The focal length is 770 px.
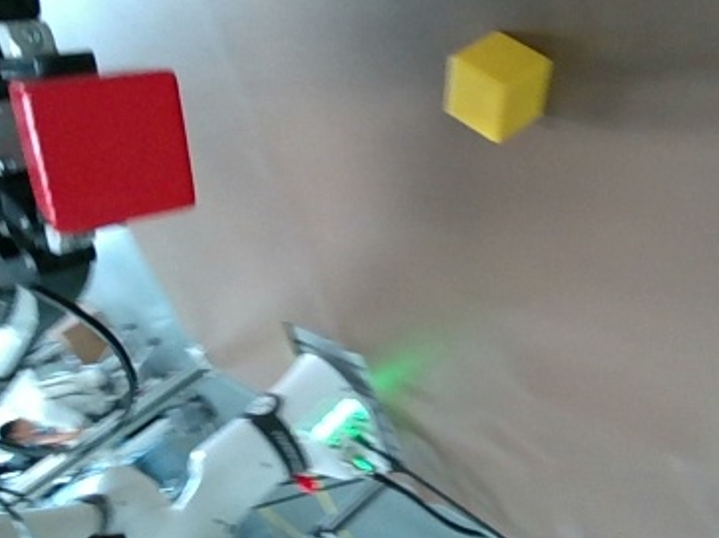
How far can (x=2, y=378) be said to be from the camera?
0.461m

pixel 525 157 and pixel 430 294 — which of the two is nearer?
pixel 525 157

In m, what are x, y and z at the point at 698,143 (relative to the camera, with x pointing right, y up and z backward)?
(0.213, 0.079, -0.469)

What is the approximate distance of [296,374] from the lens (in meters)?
1.166

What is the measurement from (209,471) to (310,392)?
0.612ft

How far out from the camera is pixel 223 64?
901 millimetres

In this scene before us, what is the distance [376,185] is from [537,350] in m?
0.232

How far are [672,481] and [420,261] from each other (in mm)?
325

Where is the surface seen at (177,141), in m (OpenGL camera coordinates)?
(-0.070, 0.049, -0.304)

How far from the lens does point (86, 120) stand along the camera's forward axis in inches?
11.30

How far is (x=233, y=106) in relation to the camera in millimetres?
942

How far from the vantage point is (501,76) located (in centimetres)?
50.6

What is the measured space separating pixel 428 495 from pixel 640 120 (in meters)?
0.804

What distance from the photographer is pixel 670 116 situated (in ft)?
1.556

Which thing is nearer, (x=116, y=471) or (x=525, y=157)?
(x=525, y=157)

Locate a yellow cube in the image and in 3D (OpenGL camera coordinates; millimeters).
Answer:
(499, 88), at (93, 119, -503)

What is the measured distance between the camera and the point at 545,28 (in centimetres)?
51.5

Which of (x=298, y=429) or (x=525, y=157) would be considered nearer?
(x=525, y=157)
